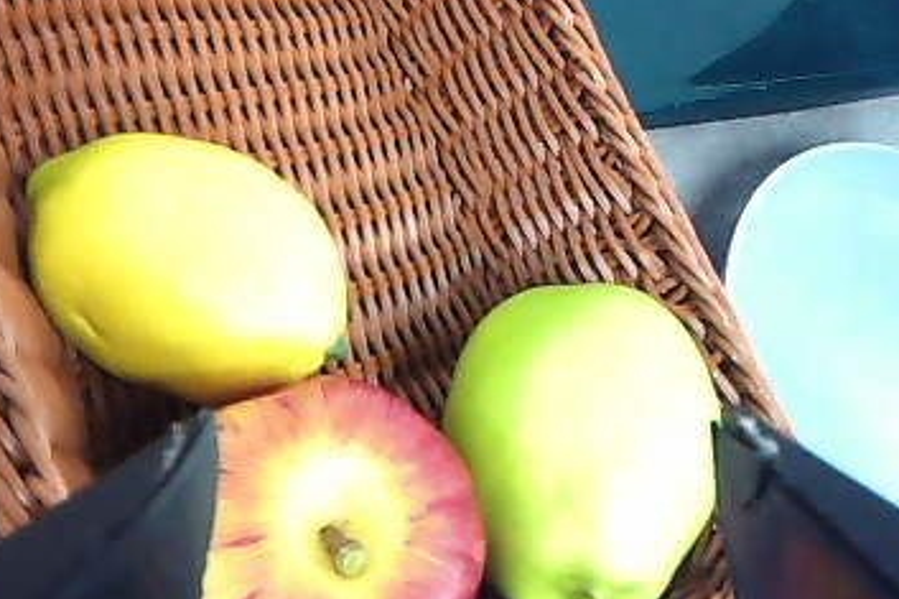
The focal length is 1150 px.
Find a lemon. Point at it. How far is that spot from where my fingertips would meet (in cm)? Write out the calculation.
Where the fingertips would meet: at (479, 493), depth: about 12.3 cm
Lemon: at (189, 266), depth: about 25.2 cm
Ahead = object depth - fingertip depth = 25.2 - 12.3 = 12.9 cm
Right of the fingertips: about -6.2 cm
Down from the fingertips: about -1.9 cm
Total distance = sqrt(ahead^2 + right^2 + down^2) = sqrt(12.9^2 + (-6.2)^2 + (-1.9)^2) = 14.4 cm
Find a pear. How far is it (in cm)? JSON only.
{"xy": [592, 439], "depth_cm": 25.7}
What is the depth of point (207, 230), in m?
0.257
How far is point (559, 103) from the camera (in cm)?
34.1
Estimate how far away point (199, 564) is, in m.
0.105
